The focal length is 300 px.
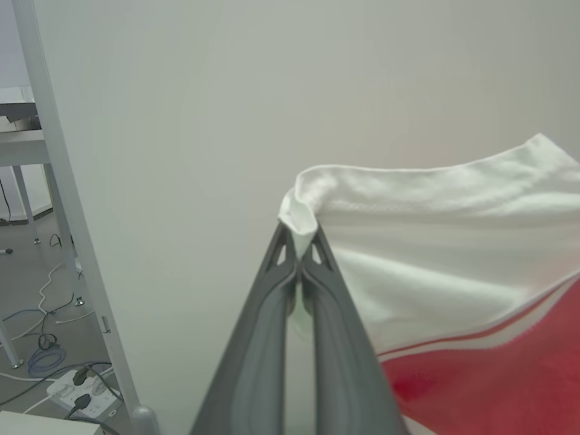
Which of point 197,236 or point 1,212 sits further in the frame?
point 1,212

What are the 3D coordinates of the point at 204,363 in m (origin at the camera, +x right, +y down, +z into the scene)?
(-0.149, 0.254, 0.516)

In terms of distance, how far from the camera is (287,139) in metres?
0.39

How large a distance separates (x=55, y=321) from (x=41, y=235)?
124.0 centimetres

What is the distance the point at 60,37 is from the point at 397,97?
42.8 centimetres

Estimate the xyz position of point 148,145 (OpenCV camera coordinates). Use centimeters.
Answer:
(-19.0, -9.8, 38.9)

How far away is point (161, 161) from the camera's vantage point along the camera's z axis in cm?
39.6

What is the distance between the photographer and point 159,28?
1.117ft

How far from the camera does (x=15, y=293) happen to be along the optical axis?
54.90 inches

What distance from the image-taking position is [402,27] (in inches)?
13.55

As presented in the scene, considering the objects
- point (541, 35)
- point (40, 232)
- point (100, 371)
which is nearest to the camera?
point (541, 35)

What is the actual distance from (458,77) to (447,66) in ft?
0.07

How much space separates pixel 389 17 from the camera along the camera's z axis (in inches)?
13.37

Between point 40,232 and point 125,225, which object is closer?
point 125,225

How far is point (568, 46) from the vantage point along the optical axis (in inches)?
13.88

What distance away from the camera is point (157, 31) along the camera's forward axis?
342mm

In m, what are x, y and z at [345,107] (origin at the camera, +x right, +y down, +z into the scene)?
(0.072, -0.143, 0.377)

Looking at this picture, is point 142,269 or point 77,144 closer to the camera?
point 77,144

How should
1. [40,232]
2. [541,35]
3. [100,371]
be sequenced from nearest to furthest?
[541,35] → [100,371] → [40,232]

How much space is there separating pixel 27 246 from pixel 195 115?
7.533 feet

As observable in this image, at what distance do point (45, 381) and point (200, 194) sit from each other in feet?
3.25

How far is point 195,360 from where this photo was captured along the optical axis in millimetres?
513

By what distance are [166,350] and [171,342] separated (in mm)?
20
